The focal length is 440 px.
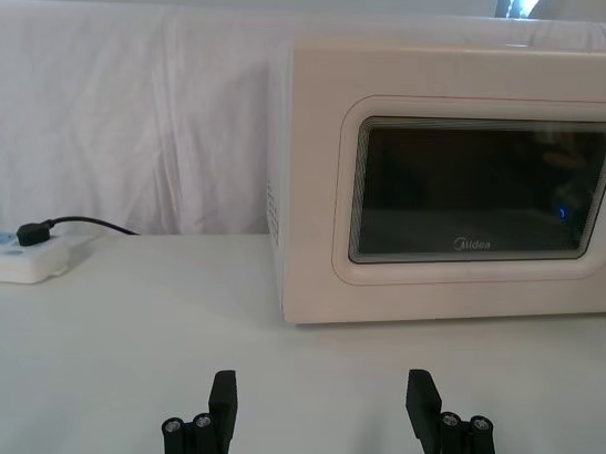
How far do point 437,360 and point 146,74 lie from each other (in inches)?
20.34

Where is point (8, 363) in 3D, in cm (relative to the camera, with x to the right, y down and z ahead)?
(-24.0, 11.2, 35.0)

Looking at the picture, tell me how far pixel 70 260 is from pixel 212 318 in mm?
233

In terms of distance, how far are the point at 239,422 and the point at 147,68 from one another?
1.622 ft

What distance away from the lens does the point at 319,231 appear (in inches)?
14.10

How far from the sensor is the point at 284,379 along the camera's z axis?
1.123ft

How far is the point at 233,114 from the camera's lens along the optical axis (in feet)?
2.09

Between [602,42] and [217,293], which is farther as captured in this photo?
[602,42]

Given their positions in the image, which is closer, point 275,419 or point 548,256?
point 275,419

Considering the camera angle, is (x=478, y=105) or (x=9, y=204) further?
(x=9, y=204)

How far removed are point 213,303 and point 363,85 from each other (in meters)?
0.26

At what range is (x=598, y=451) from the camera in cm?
28.7

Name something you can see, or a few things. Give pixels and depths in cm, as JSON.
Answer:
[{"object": "power strip", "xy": [0, 258], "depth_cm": 47.4}]

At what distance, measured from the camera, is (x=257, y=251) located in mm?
575

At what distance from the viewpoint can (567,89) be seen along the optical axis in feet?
1.12

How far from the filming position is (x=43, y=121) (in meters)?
0.61

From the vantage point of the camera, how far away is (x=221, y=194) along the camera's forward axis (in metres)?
0.68

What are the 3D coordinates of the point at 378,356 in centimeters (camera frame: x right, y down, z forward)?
(6.4, 11.0, 37.3)
